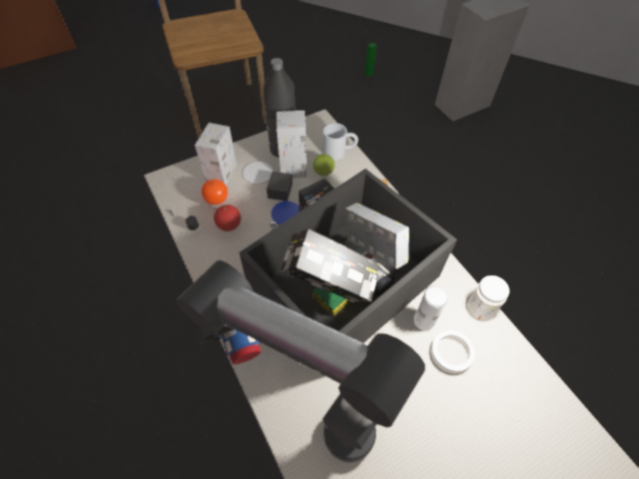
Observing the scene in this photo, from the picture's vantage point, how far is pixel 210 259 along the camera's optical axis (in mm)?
1191

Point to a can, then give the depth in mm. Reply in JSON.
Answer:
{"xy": [430, 307], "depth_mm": 983}

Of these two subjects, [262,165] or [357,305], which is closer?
[357,305]

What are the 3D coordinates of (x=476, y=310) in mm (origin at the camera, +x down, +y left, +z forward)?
(171, -377, 1071)

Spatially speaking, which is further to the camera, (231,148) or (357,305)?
(231,148)

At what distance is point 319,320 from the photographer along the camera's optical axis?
1.090 meters

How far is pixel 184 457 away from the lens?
5.121 ft

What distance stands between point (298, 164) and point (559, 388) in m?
0.878

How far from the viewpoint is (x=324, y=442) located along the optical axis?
92.8cm

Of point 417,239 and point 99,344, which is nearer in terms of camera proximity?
point 417,239

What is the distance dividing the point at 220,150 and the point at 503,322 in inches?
34.24

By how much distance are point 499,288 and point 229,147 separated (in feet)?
2.704

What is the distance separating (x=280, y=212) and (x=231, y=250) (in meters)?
0.183

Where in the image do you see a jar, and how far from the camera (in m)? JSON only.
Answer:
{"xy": [487, 297], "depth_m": 1.015}

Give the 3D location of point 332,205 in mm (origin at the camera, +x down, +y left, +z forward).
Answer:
(-88, -34, 1137)

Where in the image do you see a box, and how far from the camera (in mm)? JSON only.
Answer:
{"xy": [280, 186], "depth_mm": 1286}

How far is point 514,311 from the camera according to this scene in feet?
6.217

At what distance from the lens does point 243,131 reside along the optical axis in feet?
8.275

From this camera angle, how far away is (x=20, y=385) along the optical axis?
5.569ft

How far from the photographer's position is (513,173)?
2357mm
